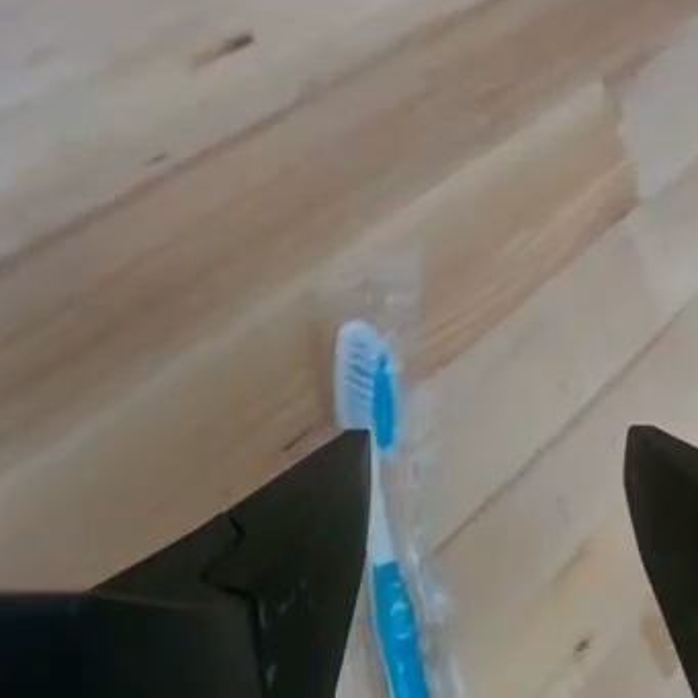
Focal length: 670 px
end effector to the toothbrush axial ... 5 cm.
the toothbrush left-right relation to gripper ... Left.
